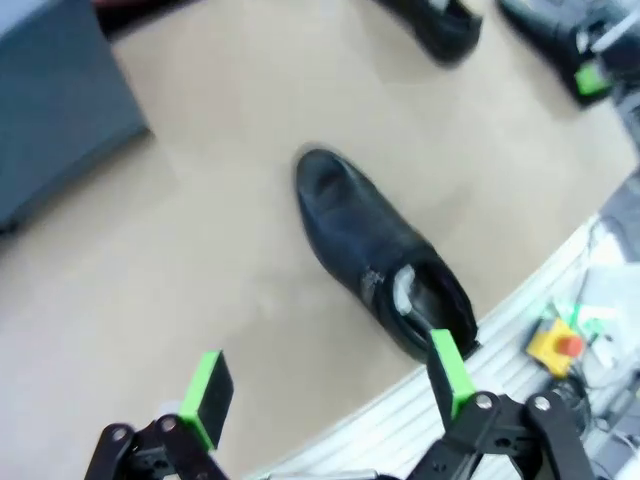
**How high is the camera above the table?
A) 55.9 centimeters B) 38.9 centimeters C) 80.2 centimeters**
B) 38.9 centimeters

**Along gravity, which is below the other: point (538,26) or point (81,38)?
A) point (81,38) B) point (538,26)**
B) point (538,26)

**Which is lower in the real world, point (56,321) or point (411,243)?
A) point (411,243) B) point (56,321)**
B) point (56,321)

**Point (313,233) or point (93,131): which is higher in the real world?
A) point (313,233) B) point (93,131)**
B) point (93,131)

